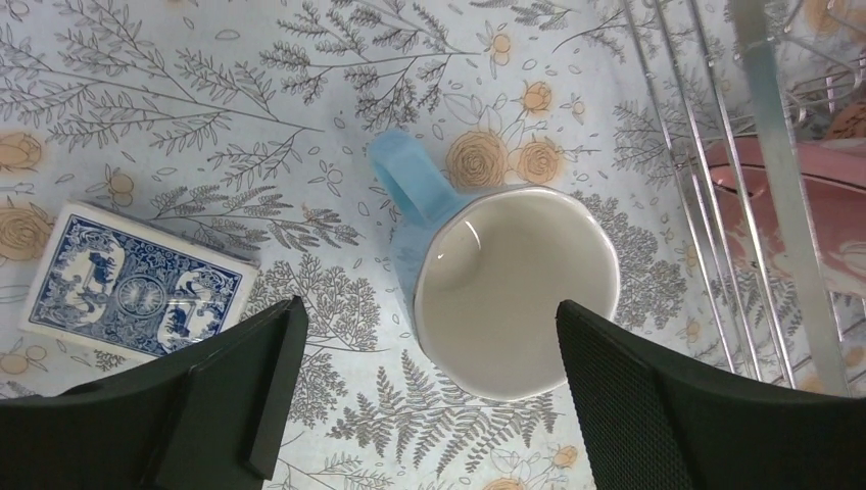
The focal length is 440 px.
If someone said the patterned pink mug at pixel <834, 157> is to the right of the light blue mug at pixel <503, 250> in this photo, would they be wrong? no
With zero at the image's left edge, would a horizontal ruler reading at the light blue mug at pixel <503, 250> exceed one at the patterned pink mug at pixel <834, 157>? no
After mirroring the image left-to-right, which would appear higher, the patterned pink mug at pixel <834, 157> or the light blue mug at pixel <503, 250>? the patterned pink mug
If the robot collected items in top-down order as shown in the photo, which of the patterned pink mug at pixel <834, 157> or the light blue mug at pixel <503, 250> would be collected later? the light blue mug
